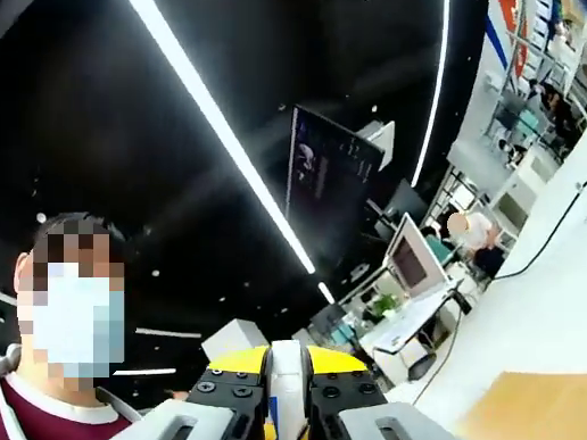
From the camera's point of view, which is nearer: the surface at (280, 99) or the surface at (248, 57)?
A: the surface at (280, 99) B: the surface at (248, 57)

B: the surface at (248, 57)

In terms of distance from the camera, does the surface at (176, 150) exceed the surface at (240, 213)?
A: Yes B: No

B: No

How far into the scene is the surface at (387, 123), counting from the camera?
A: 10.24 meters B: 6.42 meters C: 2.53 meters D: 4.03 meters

D: 4.03 meters

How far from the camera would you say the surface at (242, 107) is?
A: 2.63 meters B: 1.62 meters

A: 2.63 meters

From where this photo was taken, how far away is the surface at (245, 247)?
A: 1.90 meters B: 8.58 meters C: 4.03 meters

C: 4.03 meters

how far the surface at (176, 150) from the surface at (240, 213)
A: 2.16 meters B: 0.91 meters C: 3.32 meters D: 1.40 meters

D: 1.40 meters

